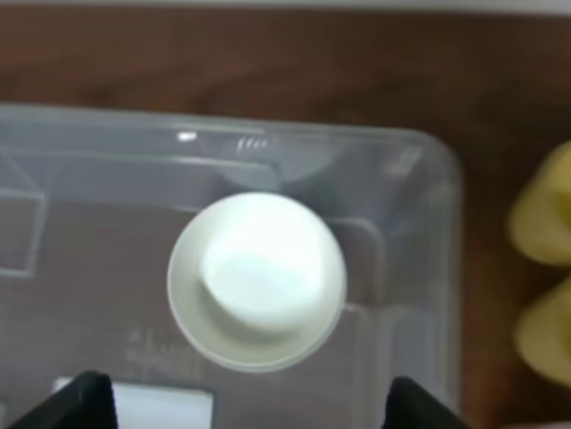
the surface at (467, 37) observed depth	46 centimetres
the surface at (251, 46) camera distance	46 centimetres
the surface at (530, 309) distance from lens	39 centimetres
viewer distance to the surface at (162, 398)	37 centimetres
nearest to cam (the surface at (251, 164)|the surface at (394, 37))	the surface at (251, 164)
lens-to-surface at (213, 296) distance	36 centimetres
